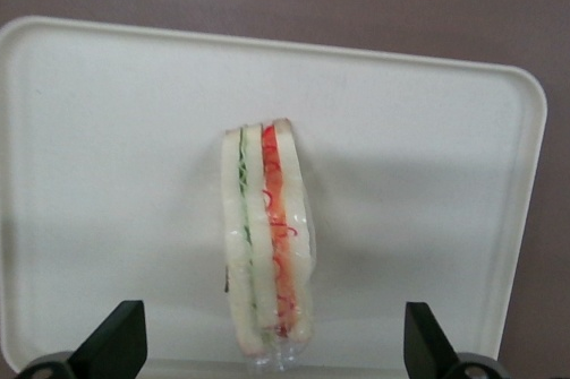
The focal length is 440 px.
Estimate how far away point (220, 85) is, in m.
0.302
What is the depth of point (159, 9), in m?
0.290
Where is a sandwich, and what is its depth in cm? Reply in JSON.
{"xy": [269, 242], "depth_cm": 26.0}
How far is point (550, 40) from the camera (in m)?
0.313
